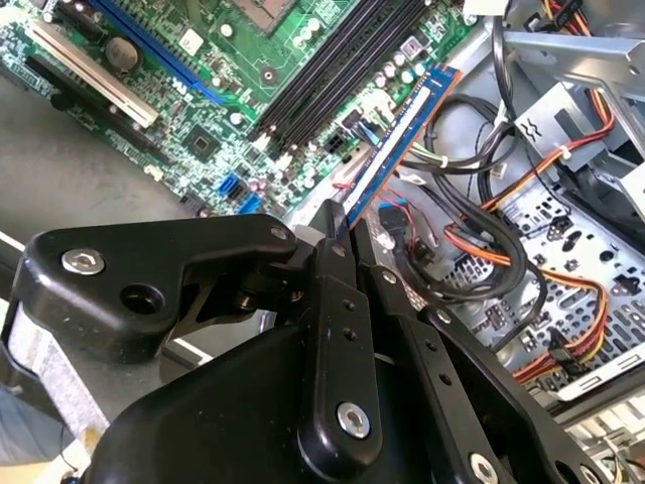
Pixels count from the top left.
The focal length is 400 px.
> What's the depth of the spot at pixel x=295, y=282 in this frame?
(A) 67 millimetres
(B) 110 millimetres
B
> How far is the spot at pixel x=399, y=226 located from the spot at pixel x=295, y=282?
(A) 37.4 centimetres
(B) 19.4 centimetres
B
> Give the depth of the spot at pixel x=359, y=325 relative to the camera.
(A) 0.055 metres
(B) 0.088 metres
B
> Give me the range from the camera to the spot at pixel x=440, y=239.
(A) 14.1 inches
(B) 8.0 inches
A
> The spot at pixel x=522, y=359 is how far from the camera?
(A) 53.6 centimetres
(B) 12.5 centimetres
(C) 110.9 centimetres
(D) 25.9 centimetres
D
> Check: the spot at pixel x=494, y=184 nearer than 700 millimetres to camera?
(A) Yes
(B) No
A
